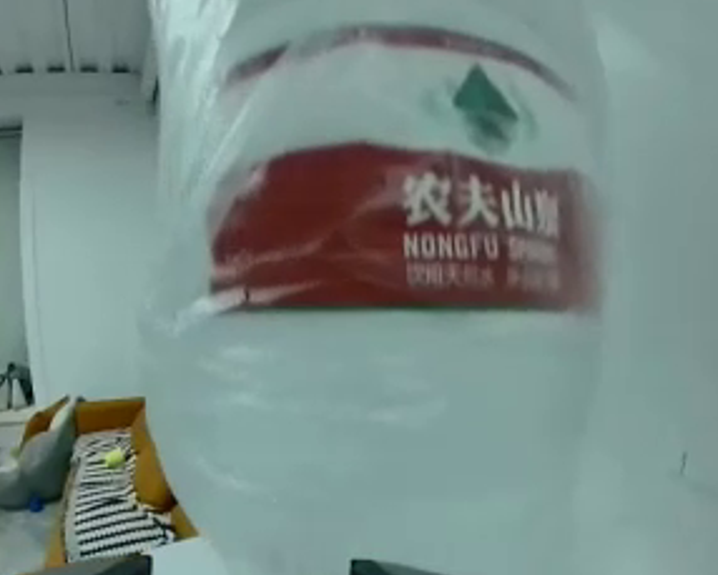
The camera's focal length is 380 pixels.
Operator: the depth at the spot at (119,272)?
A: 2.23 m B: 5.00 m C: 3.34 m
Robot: A
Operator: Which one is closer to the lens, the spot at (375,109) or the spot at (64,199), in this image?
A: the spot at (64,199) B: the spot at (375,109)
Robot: B
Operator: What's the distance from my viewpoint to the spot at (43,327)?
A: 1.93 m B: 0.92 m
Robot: A
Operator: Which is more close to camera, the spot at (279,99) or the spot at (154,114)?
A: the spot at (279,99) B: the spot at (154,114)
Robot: A
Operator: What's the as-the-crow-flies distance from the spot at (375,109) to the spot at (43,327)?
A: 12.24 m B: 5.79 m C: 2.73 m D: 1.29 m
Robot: C
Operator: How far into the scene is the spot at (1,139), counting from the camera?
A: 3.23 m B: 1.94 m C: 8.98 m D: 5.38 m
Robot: B
